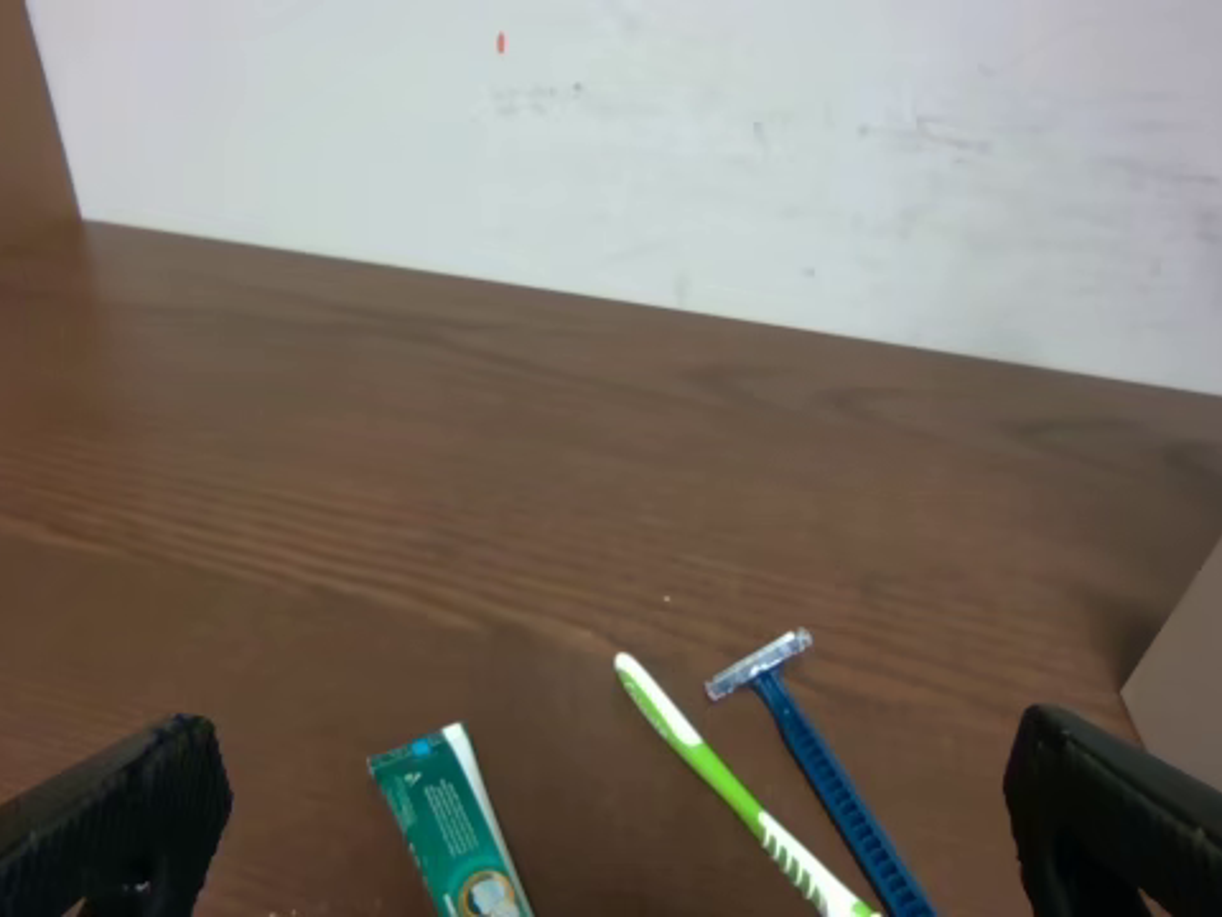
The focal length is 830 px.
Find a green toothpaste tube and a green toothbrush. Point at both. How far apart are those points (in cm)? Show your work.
Green toothpaste tube: pixel (428, 778), depth ≈ 26.4 cm
Green toothbrush: pixel (813, 880), depth ≈ 24.5 cm
Difference across the image ≈ 12.0 cm
Depth difference = 26.4 − 24.5 = 1.9 cm
Distance = √(difference across the image² + depth difference²) = √(12.0² + 1.9²) = 12.1 cm
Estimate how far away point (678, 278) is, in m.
0.60
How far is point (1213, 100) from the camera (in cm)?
47.9
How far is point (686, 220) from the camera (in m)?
0.58
